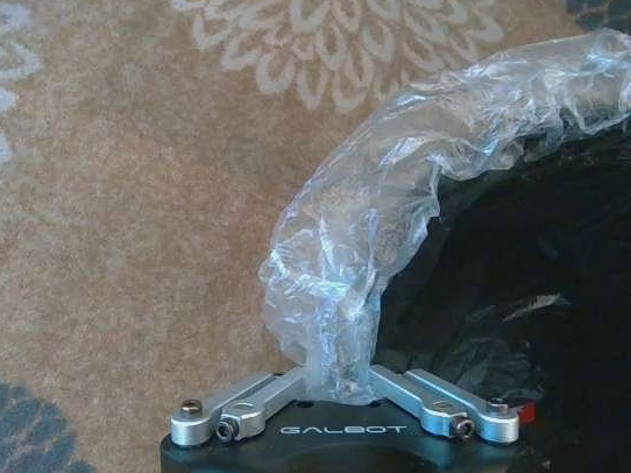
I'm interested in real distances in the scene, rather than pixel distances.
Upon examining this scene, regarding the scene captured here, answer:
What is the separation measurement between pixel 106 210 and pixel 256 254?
147 millimetres

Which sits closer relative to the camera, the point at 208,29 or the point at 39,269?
the point at 39,269

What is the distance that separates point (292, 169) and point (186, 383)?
235 millimetres

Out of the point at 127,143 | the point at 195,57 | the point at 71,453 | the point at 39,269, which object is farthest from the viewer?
the point at 195,57

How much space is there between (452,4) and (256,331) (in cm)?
48.0

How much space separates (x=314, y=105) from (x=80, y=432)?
0.390m

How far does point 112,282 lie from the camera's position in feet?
1.346

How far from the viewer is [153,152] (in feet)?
1.491

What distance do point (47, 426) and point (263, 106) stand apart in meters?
0.364

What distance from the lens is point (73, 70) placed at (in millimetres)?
461

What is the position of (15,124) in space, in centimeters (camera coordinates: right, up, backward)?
(-28.6, 10.7, -43.2)

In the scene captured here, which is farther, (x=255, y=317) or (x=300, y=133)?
(x=300, y=133)

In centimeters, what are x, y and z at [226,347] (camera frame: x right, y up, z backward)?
(-8.2, -10.2, -41.6)

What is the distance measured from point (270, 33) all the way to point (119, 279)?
0.318 metres

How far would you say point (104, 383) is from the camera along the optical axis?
38.5 centimetres

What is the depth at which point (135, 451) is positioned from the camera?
375 mm

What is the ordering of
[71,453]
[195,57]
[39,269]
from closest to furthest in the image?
[71,453] → [39,269] → [195,57]

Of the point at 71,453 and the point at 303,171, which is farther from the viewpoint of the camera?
the point at 303,171

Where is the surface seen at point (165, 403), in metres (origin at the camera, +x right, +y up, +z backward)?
(-0.131, -0.146, -0.391)

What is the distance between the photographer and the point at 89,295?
15.84 inches

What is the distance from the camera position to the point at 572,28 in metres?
0.635

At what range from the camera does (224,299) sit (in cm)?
42.8

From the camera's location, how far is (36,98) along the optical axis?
1.456 feet
